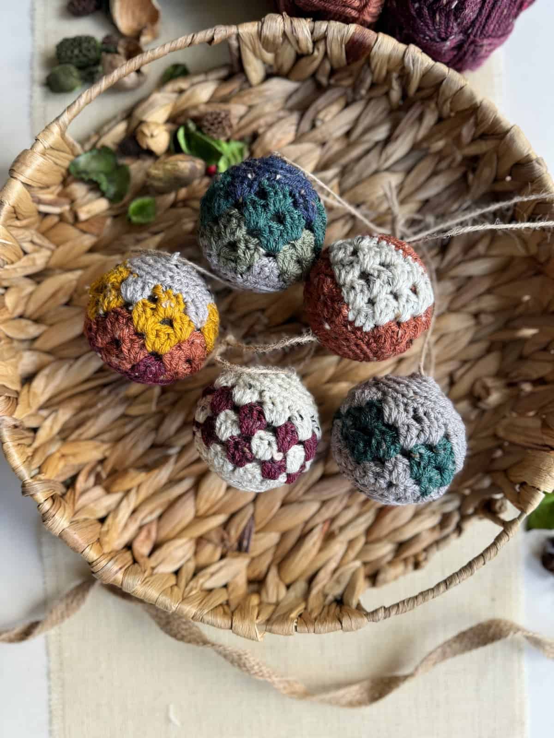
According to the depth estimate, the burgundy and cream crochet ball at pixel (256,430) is 474 mm from the camera.
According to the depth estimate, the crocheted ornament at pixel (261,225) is 464 mm from the camera.
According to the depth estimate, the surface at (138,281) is 474 mm from the camera.
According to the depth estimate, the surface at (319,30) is 509 mm from the camera.
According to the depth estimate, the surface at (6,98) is 590 mm from the camera.
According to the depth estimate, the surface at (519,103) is 610 mm from the camera.
